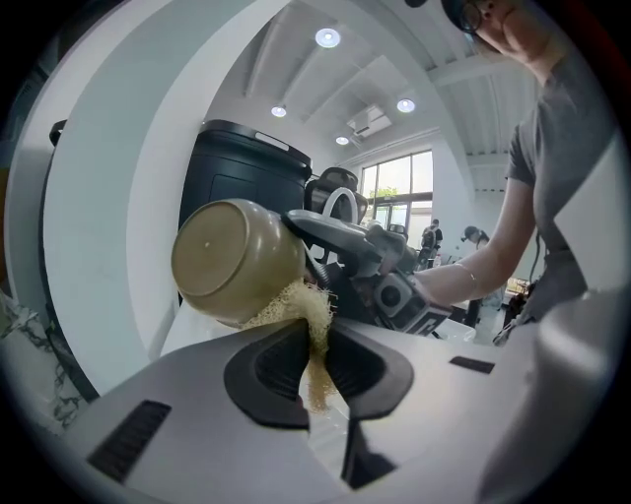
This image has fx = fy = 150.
Find the depth of the bowl @ (236, 260).
a) 0.02 m
b) 0.17 m
c) 0.04 m
d) 0.08 m
-> d
Tell me the distance from the viewpoint to point (399, 159).
a) 4.43 m
b) 2.45 m
c) 8.01 m
d) 1.35 m
-> a
Which one is less deep in the scene, point (373, 129) or point (416, 327)?
a) point (416, 327)
b) point (373, 129)
-> a
Depth estimate for point (330, 197), please.
a) 0.16 m
b) 0.31 m
-> b
depth from camera for point (206, 219)
a) 0.09 m
b) 0.15 m
-> a
Please determine how far apart the bowl @ (236, 260) and point (189, 147) are.
a) 0.43 m
b) 0.92 m
-> a
How much distance separates the camera from point (366, 262)?
a) 0.14 m
b) 0.06 m
c) 0.09 m
-> a
